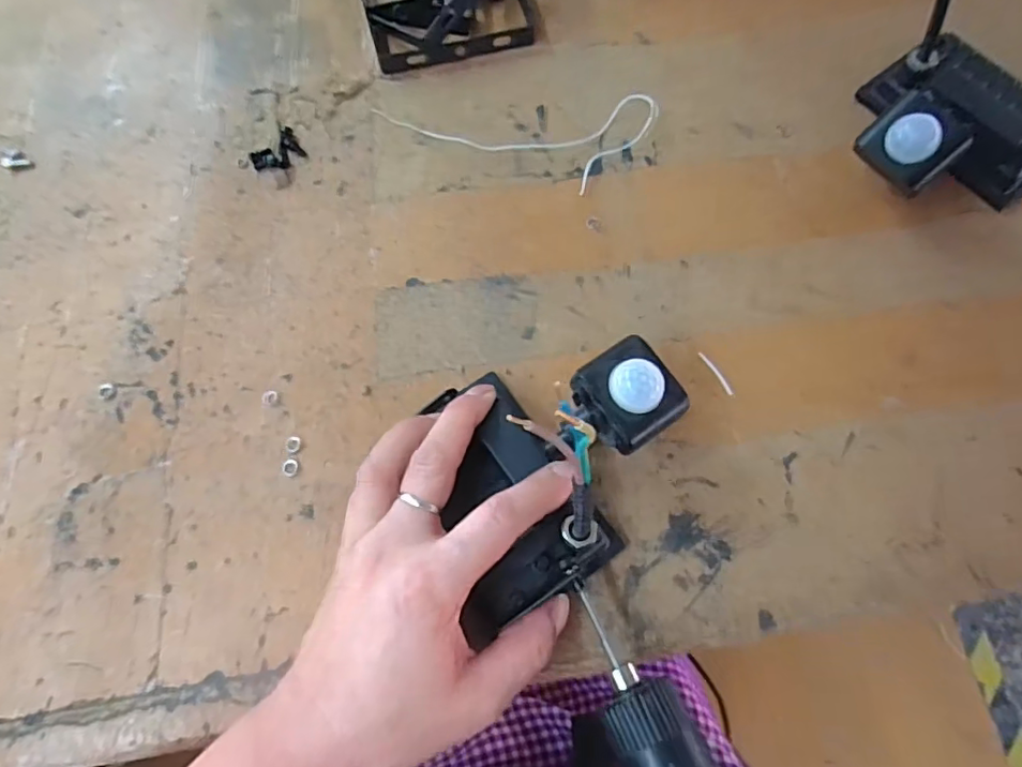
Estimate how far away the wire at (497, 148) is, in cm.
36.4
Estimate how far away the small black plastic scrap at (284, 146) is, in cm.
36.2
